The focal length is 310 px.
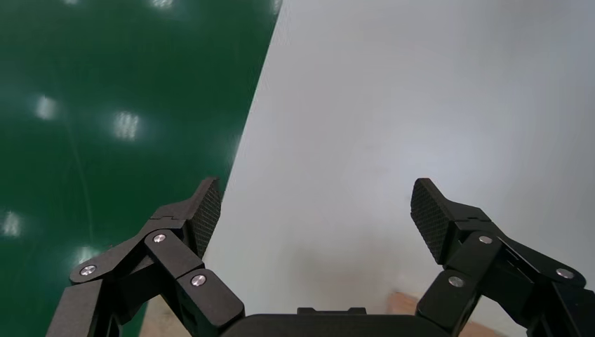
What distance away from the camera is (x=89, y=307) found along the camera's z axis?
0.08 metres

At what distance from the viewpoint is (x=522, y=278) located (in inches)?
3.82

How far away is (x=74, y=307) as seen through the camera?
7.8 cm

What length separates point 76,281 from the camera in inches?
3.45

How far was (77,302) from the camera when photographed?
8.0cm

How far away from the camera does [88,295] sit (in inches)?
3.24

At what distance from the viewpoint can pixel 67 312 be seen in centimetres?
7.7
